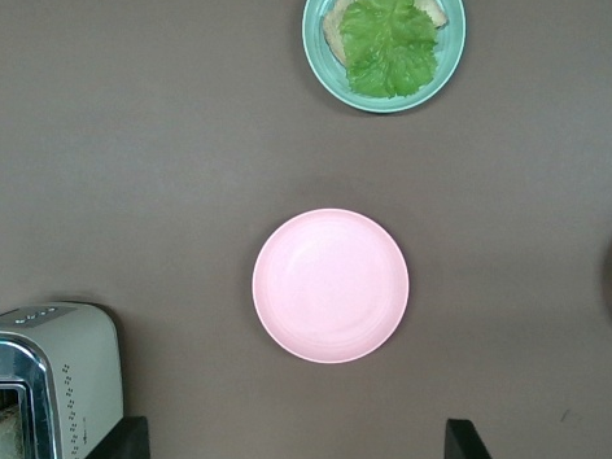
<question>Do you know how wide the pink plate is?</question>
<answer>0.197 m</answer>
